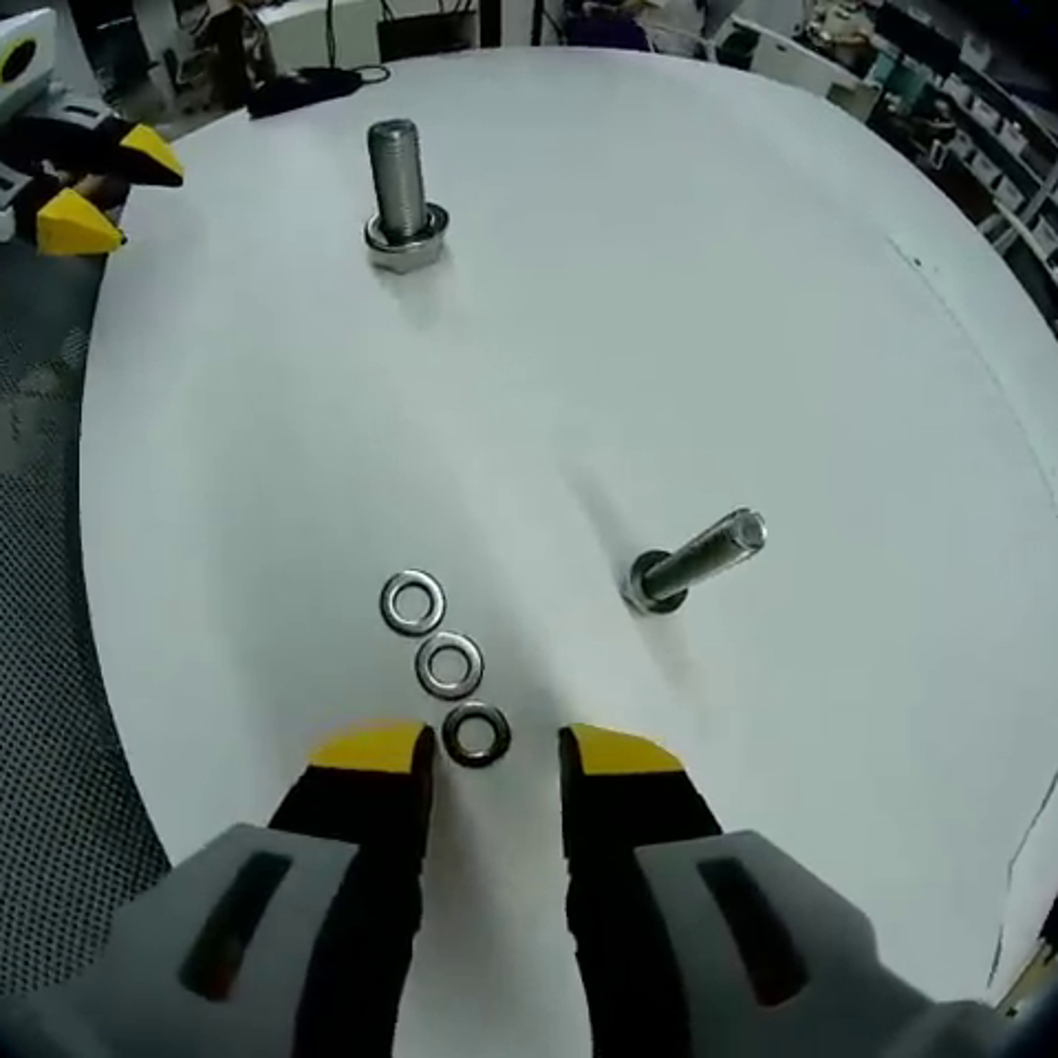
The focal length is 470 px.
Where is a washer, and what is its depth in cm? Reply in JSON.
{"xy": [444, 640], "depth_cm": 13.3}
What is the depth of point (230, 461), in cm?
15.5
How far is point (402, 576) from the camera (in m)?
0.139
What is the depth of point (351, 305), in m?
0.177
